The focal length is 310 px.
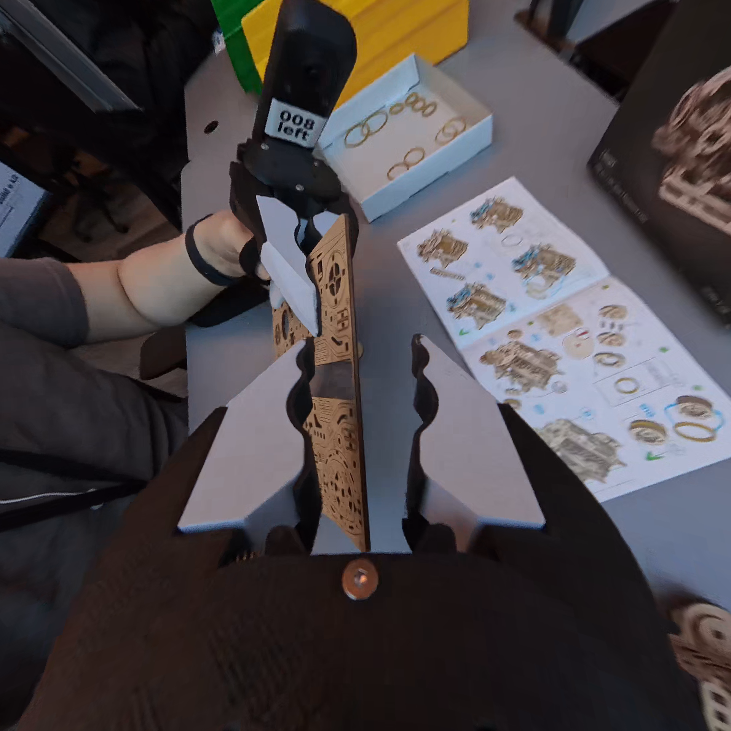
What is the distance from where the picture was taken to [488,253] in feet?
1.018

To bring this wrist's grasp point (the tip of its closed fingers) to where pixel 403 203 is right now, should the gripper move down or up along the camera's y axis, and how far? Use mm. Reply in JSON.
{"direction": "up", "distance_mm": 185}

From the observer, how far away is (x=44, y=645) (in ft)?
0.803

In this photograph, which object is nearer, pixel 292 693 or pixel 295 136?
pixel 292 693

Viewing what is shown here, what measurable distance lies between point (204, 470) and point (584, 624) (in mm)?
78

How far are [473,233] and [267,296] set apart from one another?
258 mm

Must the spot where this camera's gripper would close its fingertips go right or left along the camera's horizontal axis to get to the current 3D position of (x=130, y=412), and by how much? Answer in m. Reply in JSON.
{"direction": "left", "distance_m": 0.278}

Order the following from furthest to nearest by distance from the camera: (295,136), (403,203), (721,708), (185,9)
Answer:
1. (185,9)
2. (403,203)
3. (295,136)
4. (721,708)

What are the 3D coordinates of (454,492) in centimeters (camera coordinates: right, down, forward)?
(2.0, 2.8, 6.8)

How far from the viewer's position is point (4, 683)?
22.7cm

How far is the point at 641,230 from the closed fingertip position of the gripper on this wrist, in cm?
28.9

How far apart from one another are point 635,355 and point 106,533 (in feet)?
1.624

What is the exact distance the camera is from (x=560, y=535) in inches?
2.35

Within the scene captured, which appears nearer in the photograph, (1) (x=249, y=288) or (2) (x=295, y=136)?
(2) (x=295, y=136)

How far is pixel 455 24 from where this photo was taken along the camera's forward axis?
40.2 cm

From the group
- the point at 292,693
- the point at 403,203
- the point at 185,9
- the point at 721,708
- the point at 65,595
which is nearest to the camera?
the point at 292,693

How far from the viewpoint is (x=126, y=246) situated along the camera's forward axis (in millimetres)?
2020

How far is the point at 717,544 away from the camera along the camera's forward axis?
0.192 m

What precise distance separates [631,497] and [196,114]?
96.9 cm

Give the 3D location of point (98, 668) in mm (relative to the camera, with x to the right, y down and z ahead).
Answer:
(-38, 43, 44)

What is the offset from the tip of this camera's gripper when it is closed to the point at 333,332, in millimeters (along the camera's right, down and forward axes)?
(-17, -6, 20)

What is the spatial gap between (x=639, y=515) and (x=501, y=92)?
47.1cm

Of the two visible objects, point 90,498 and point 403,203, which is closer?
point 90,498

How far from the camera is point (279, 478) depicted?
7.1cm

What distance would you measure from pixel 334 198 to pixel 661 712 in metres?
0.269

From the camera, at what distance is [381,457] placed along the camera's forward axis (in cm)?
28.5

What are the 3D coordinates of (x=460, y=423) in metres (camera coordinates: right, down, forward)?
(0.027, 0.016, 0.086)
